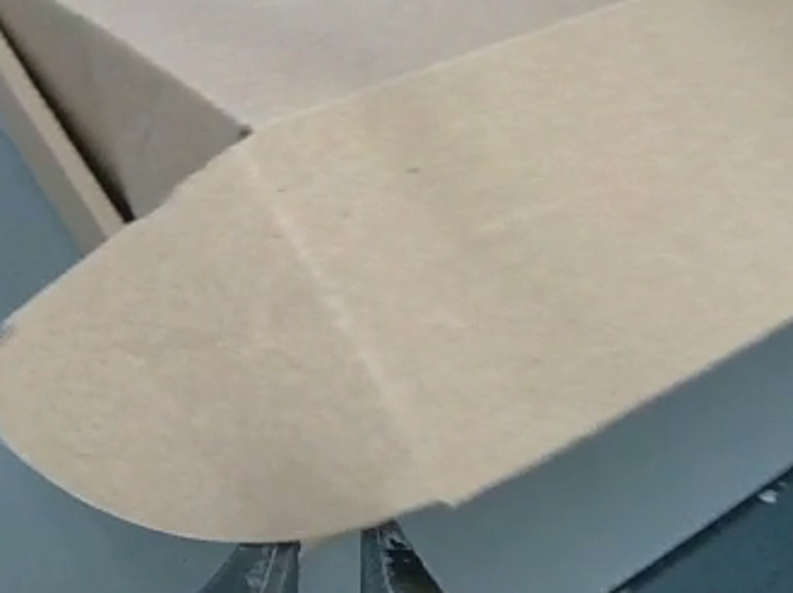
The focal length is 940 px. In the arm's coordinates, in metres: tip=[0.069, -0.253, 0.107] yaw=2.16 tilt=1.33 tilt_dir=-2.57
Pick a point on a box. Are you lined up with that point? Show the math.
Box: at (503, 164)
Going straight down, the gripper lands at: (325, 537)
Offset right in the image ≈ 0.024 m
Offset up in the image ≈ 0.045 m
Image right, in the arm's axes = (cos(yaw), sin(yaw)) = (cos(2.16), sin(2.16)) = (-0.556, 0.831)
Image up, in the arm's axes = (-sin(yaw), cos(yaw)) = (-0.831, -0.556)
Move = offset right × image right + offset up × image up = 0.024 × (-0.556, 0.831) + 0.045 × (-0.831, -0.556) = (-0.051, -0.005) m
Goal = tip + move = (0.069, -0.253) + (-0.051, -0.005) = (0.018, -0.258) m
Length of the move = √((-0.051)² + (-0.005)²) = 0.051 m
Lined up (within 0.02 m)? 0.051 ≥ 0.02, so no
